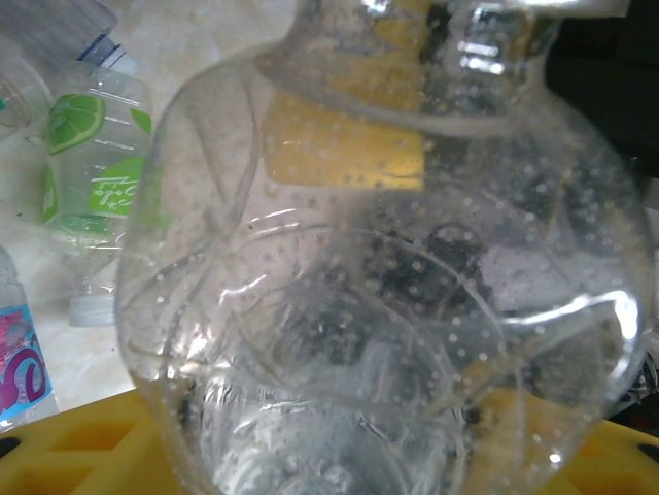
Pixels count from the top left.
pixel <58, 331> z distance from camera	26 cm
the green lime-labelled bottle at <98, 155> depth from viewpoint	24 cm
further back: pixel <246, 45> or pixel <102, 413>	pixel <246, 45>
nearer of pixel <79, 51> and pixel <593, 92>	pixel <593, 92>
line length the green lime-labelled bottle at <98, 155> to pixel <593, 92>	24 cm
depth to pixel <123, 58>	27 cm
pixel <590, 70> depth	11 cm
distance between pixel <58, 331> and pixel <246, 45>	32 cm
